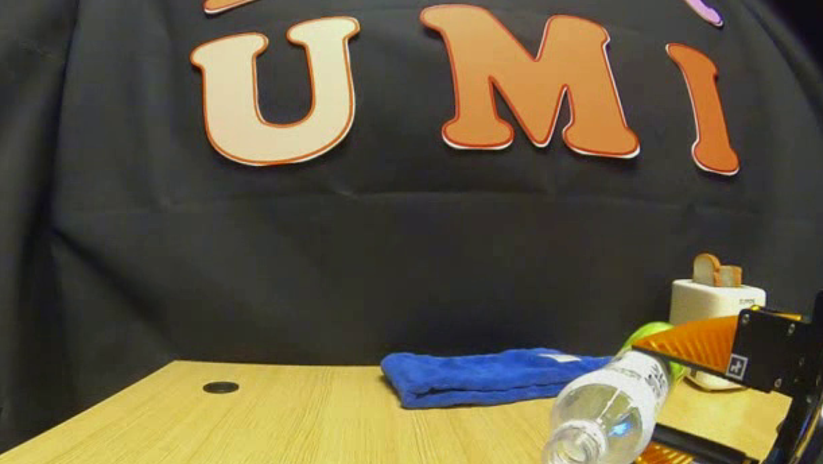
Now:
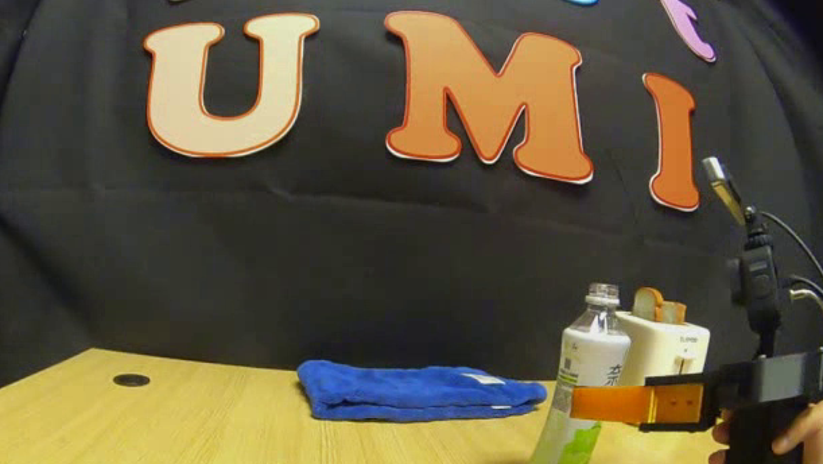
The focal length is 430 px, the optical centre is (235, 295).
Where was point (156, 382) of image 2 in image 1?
[245, 387]
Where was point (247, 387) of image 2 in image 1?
[334, 385]
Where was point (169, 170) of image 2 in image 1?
[234, 181]
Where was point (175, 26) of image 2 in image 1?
[218, 39]
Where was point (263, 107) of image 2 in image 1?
[319, 111]
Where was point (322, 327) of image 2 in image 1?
[403, 321]
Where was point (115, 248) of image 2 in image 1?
[191, 261]
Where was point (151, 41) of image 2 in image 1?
[197, 55]
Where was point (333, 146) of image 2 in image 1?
[392, 143]
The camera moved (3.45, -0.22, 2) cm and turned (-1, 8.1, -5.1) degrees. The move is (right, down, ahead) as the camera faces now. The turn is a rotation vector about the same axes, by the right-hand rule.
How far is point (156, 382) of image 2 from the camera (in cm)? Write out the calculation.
In image 1: (245, 387)
Lens distortion: too large to triangulate
Depth by eye ≈ 66.3 cm
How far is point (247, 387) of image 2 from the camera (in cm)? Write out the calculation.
In image 1: (334, 385)
Lens distortion: too large to triangulate
Depth by eye ≈ 66.6 cm
